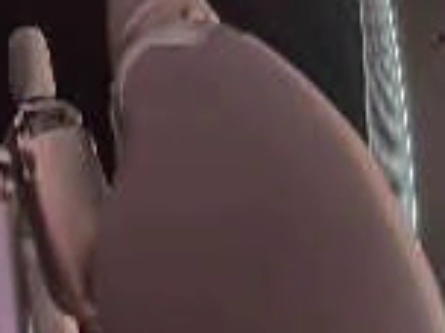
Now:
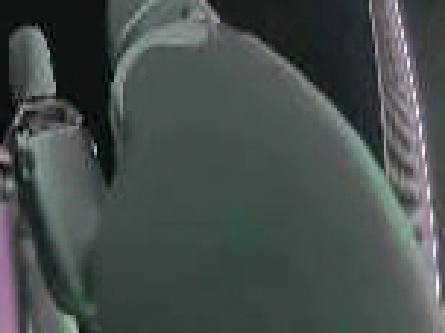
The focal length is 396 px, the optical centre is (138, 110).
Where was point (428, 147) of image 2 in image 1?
[411, 121]
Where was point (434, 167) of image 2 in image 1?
[417, 142]
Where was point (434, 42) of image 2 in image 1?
[421, 16]
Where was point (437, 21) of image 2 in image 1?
out of view
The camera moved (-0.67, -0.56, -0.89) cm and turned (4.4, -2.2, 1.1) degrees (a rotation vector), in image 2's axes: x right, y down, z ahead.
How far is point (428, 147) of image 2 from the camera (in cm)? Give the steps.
Match in image 1: (411, 121)
Lens distortion: too large to triangulate
Estimated depth: about 150.6 cm
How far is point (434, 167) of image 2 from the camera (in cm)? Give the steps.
Match in image 1: (417, 142)
Lens distortion: too large to triangulate
Estimated depth: about 143.1 cm
